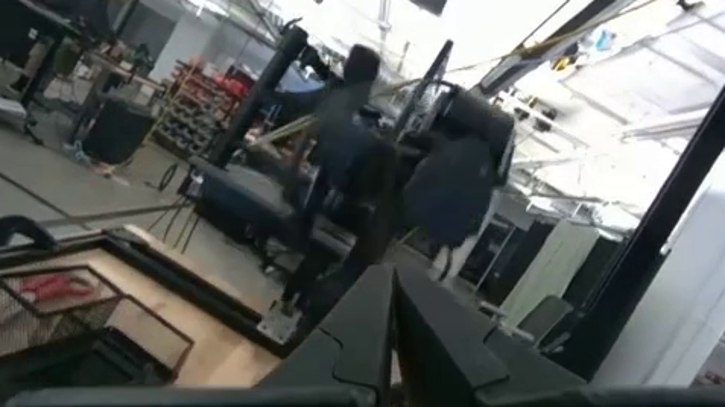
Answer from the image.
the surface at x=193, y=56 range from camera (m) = 4.568
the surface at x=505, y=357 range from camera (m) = 0.066
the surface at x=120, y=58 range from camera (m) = 4.337
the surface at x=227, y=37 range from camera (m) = 4.570
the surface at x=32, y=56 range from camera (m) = 4.086
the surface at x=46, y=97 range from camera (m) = 4.266
